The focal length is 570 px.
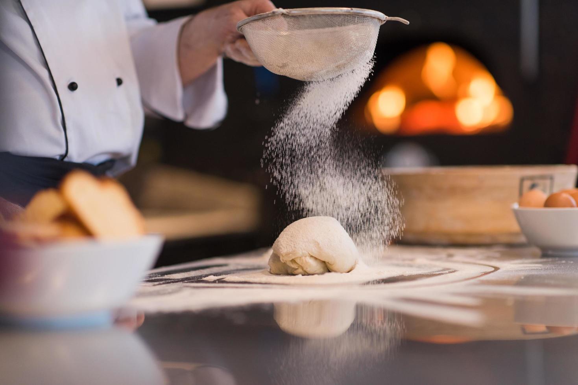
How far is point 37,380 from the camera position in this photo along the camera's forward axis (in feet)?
1.33

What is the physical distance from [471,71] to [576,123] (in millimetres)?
752

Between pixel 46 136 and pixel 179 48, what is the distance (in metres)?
0.37

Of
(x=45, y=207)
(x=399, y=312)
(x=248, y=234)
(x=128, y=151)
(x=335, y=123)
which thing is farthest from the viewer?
(x=248, y=234)

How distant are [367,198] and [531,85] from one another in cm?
249

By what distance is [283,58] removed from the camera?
94cm

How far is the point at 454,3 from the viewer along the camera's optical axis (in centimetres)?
326

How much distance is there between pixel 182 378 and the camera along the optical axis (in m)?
0.41

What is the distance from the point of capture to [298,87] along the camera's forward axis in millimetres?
1090

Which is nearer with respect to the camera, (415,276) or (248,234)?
(415,276)

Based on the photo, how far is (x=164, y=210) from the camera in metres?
3.49

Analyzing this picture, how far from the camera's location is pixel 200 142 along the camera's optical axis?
12.4 ft

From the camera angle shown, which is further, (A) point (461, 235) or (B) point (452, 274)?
(A) point (461, 235)

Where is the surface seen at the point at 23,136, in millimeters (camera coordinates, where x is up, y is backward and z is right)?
(103, -1047, -484)

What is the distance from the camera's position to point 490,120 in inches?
129

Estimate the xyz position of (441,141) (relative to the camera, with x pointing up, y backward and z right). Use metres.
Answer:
(0.29, -3.24, 0.86)

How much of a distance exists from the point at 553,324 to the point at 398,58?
3.14m

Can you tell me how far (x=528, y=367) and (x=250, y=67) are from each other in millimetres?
3432

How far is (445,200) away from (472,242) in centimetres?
12

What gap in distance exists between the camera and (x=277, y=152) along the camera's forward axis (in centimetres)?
100

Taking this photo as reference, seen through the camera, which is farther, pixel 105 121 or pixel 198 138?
pixel 198 138

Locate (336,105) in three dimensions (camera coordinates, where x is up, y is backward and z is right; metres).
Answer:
(0.16, -1.02, 0.08)

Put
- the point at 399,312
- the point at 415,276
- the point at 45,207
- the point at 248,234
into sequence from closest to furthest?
1. the point at 45,207
2. the point at 399,312
3. the point at 415,276
4. the point at 248,234
